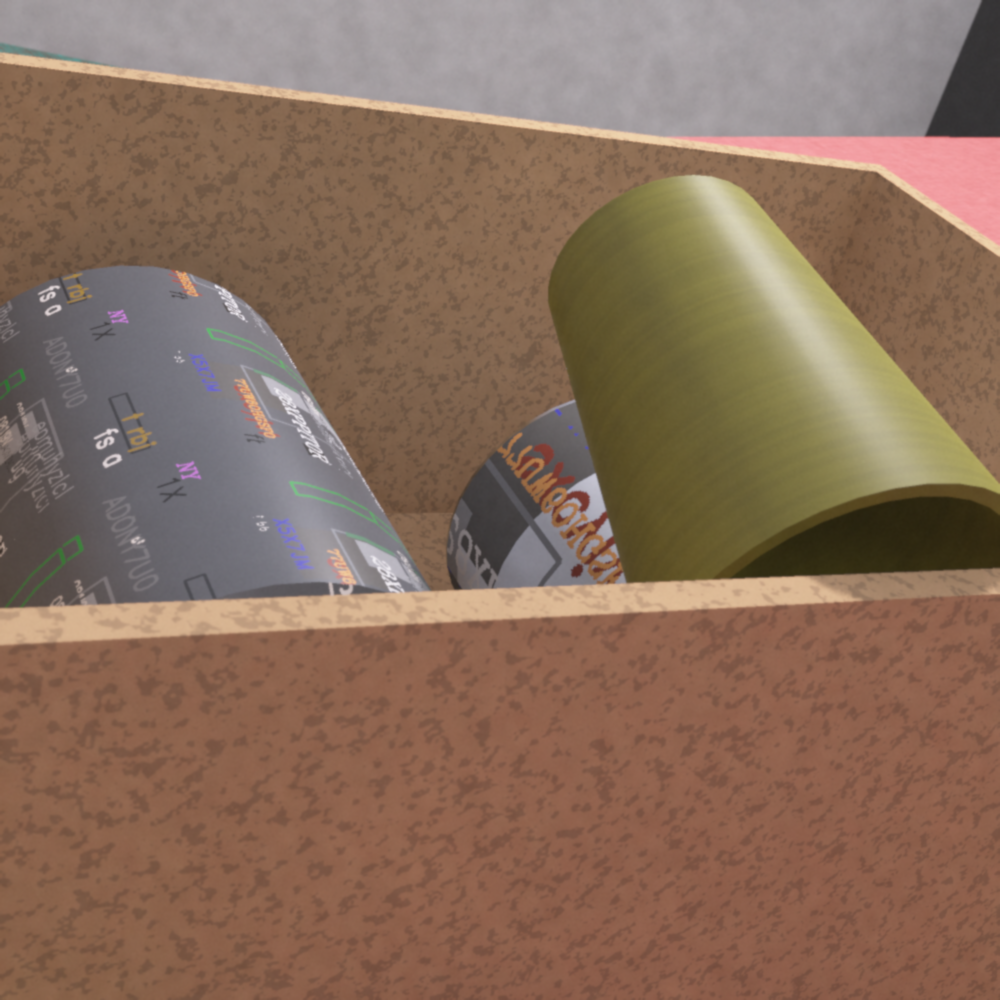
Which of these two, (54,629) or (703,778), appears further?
(703,778)

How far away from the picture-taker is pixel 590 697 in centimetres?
21.0

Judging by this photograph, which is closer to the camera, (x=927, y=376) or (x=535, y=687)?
(x=535, y=687)

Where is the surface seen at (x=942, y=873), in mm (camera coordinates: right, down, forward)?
(82, 69, 280)

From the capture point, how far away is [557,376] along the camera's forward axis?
0.43 meters

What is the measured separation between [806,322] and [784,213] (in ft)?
0.59

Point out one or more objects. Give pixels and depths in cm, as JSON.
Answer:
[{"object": "cup", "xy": [750, 404], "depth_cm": 24.7}]

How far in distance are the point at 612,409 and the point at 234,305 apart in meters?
0.10

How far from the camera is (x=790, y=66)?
3016 mm

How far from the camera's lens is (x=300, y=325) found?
0.39m

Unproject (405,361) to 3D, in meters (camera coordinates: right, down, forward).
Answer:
(-0.025, -0.037, 0.406)

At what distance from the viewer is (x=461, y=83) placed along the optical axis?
2.92m

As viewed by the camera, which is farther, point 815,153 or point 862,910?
point 815,153

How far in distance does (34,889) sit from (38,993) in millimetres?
20

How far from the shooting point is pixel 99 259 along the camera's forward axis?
354 mm

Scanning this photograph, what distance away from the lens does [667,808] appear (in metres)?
0.23

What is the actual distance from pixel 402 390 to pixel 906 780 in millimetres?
197

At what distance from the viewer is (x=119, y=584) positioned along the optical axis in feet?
0.81
